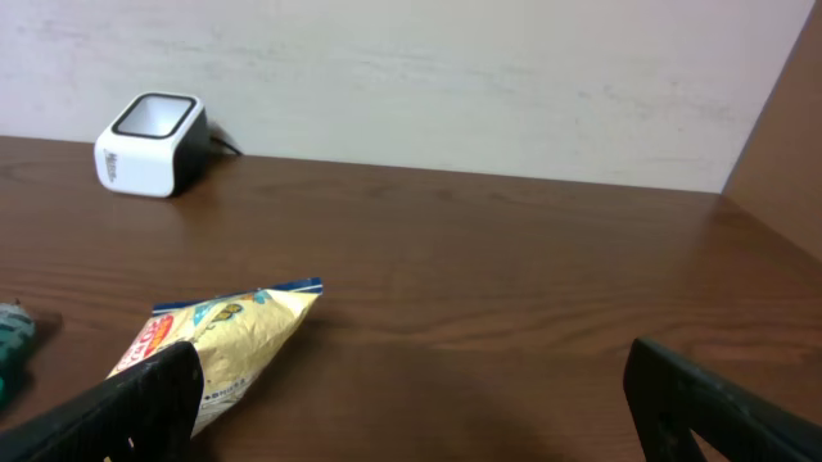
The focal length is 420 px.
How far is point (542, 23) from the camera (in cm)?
50.5
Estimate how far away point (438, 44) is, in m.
0.51
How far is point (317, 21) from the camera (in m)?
0.50
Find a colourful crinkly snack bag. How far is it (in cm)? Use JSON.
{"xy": [238, 327], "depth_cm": 22.1}
